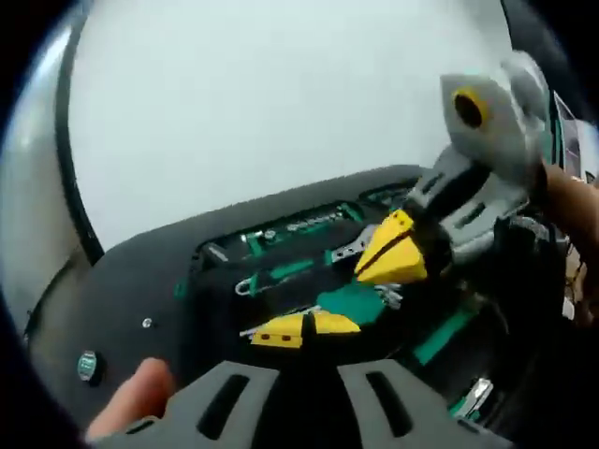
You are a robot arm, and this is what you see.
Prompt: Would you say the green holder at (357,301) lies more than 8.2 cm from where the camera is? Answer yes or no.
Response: Yes

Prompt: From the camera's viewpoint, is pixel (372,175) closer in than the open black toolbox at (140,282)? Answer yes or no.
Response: No

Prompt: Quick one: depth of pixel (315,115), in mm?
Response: 554 mm

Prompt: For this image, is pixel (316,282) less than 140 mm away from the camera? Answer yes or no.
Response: No

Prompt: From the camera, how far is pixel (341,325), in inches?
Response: 3.3 in

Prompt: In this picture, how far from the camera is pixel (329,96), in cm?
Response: 54.2 cm

